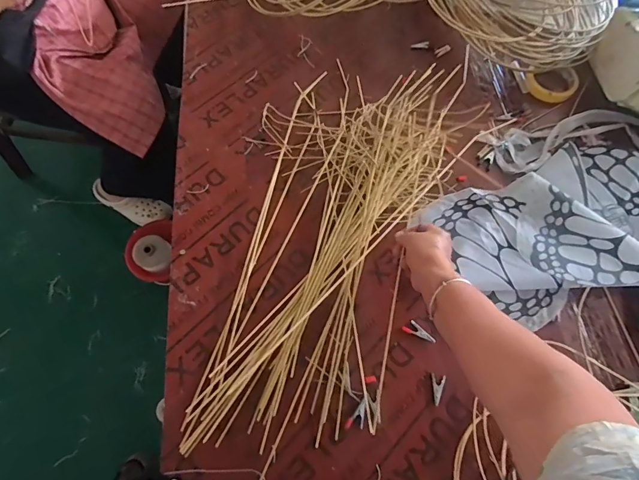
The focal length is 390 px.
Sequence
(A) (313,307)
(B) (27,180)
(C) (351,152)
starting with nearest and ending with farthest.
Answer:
(A) (313,307) → (C) (351,152) → (B) (27,180)

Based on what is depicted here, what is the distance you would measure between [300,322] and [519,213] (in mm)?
394

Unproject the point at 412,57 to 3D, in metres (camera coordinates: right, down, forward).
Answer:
(0.189, -0.371, 0.802)

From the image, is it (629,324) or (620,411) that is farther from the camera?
(629,324)

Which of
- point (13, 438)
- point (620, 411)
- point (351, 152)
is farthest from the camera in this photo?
point (13, 438)

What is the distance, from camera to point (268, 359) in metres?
0.55

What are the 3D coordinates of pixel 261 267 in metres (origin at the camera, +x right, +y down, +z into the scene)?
(-0.089, 0.041, 0.598)

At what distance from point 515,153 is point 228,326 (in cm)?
56.3

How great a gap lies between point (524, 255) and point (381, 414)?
0.32 m

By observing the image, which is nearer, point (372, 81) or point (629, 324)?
point (629, 324)

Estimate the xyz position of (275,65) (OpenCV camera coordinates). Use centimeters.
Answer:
(-8.6, -34.3, 77.2)

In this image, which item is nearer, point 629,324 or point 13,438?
point 629,324

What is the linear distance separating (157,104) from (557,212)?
2.942ft

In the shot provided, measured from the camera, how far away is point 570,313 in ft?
1.92

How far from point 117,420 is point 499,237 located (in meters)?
1.20

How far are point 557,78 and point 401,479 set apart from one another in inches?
30.33

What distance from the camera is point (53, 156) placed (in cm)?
148.8

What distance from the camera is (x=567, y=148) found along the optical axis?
26.23 inches

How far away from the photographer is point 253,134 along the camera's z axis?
2.291 ft

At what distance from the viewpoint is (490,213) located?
2.096ft

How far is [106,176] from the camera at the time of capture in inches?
47.13

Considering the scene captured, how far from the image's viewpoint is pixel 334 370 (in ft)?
1.79

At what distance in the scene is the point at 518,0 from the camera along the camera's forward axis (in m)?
0.70
